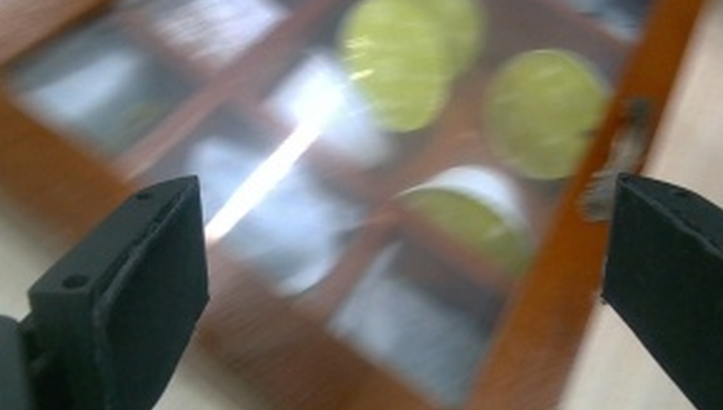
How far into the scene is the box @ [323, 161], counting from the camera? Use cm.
about 16.6cm
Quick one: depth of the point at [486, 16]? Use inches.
about 8.4in
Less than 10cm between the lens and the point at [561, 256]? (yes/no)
no
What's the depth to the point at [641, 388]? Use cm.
about 21.9cm
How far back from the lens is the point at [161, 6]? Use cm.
about 17.0cm
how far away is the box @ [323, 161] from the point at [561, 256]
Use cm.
about 7.8cm
